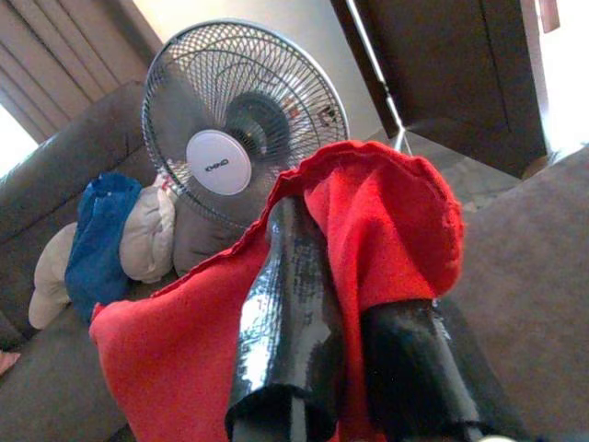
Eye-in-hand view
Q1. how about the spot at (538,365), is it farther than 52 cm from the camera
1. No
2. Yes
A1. 1

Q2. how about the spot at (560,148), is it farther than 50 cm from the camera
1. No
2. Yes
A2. 2

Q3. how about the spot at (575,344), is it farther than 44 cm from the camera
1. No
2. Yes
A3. 1

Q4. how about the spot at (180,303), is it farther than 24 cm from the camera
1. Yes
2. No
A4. 2

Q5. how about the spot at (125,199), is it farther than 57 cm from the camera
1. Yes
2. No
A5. 1

